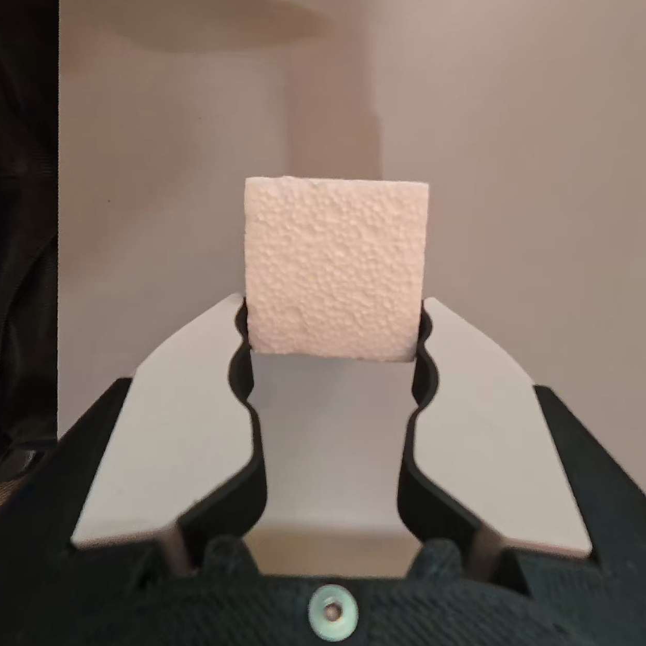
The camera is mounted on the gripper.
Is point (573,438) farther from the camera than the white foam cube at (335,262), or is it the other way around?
the white foam cube at (335,262)
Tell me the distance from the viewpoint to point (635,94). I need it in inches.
10.0 inches
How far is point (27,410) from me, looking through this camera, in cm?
34.9 centimetres
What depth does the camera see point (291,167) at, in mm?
265 millimetres
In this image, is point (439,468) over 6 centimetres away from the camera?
yes
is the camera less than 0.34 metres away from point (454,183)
yes
